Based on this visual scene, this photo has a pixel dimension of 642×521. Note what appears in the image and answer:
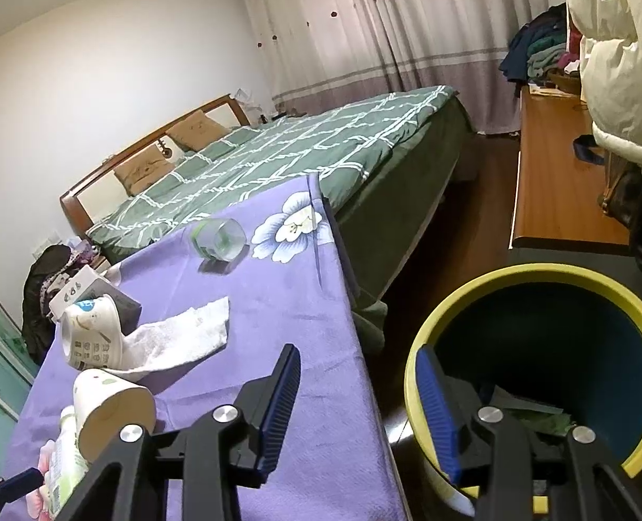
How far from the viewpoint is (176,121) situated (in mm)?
2498

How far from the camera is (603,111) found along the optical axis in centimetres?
21.3

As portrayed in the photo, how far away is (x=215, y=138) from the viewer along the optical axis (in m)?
2.590

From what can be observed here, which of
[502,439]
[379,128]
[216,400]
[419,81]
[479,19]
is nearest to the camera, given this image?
[502,439]

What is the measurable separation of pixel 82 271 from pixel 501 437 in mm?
410

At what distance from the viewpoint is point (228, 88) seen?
2907 mm

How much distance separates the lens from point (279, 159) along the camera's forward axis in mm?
1519

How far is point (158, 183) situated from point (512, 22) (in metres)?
3.002

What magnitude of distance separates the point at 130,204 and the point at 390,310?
1.878m

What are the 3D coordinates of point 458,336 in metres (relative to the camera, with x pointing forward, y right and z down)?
(0.287, 0.133, 0.074)

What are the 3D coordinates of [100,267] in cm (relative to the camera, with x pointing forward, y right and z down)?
(179.9, -148.5, 2.7)

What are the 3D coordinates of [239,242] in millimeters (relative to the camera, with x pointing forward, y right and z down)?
(433, -112, -25)

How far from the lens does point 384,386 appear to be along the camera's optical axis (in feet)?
3.315

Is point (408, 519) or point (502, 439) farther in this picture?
point (408, 519)

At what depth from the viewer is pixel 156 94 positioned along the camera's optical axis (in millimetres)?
2336

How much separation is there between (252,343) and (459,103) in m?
2.105

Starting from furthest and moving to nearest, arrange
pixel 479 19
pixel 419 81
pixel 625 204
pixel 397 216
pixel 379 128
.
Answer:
1. pixel 419 81
2. pixel 479 19
3. pixel 379 128
4. pixel 397 216
5. pixel 625 204

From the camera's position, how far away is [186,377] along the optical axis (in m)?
0.261

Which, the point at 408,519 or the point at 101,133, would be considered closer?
the point at 408,519

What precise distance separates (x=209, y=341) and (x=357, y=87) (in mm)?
3138

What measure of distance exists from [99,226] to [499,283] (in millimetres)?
2460

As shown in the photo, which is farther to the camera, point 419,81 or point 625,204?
point 419,81

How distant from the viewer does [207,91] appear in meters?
2.735
